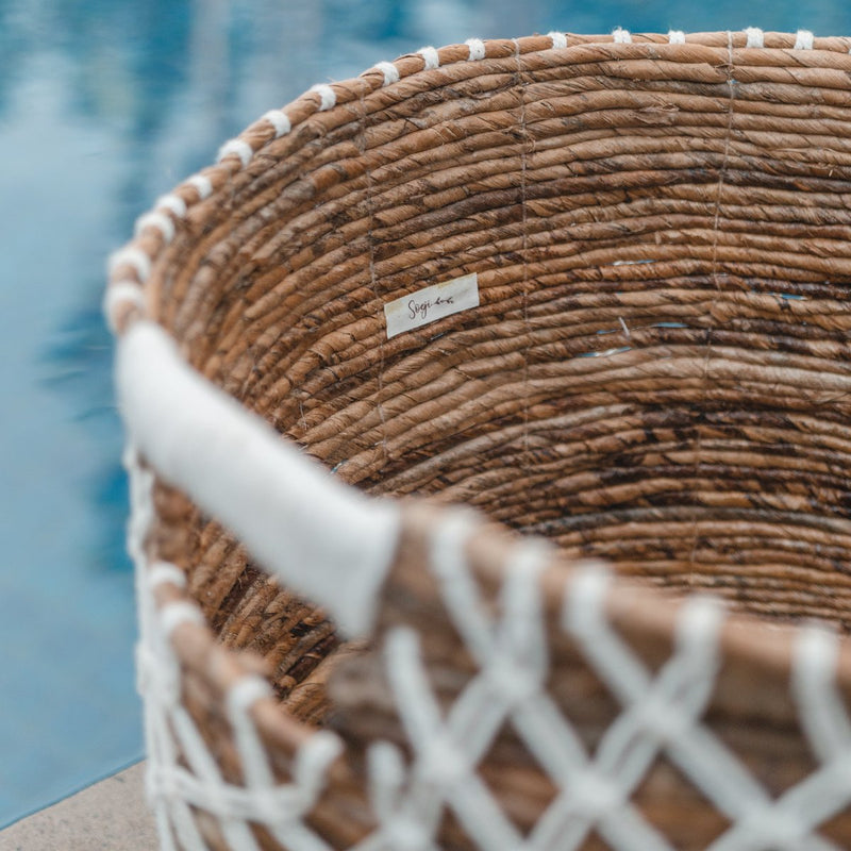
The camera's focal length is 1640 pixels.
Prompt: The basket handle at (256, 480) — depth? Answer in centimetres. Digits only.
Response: 48.6

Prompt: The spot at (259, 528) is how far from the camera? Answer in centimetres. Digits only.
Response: 48.7

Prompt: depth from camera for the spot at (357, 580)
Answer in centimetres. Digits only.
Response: 47.8

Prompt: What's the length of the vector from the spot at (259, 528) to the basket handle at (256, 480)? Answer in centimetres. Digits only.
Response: 1.4

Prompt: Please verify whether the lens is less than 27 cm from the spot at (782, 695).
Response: no

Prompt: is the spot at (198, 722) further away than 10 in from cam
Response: yes

